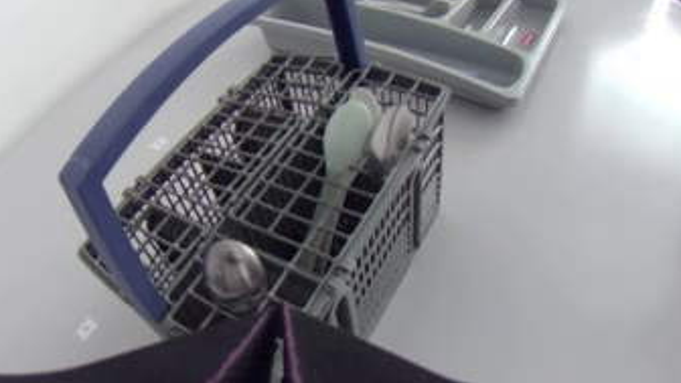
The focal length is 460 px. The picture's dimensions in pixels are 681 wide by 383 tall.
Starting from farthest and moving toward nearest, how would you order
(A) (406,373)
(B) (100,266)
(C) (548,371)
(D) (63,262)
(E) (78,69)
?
(E) (78,69)
(D) (63,262)
(C) (548,371)
(B) (100,266)
(A) (406,373)

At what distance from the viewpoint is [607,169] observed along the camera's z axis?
387mm

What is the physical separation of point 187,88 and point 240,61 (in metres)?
0.080

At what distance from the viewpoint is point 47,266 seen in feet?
1.274

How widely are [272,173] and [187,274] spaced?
0.077 m

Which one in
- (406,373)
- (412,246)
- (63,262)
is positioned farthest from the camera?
(63,262)

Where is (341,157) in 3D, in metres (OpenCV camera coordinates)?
(0.001, -0.019, 0.252)

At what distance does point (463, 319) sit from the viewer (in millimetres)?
312

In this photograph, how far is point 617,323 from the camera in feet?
0.947

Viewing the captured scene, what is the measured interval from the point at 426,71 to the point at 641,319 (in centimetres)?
31.1

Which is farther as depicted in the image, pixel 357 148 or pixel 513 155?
pixel 513 155

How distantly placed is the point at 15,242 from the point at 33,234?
2.8 centimetres

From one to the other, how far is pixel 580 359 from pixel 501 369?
0.060 meters

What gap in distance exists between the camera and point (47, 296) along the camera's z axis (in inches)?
14.29

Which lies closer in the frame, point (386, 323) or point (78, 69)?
point (386, 323)

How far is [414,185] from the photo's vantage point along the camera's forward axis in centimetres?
28.4

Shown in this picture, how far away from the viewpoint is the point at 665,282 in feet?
0.986

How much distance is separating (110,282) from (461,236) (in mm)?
261

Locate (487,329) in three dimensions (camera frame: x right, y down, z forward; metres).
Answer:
(0.105, 0.096, 0.304)

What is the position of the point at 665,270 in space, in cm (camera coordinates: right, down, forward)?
(27.2, 6.3, 30.8)

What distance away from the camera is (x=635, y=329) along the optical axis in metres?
0.282

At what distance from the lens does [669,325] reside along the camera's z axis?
0.907ft

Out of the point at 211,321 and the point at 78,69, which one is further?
the point at 78,69
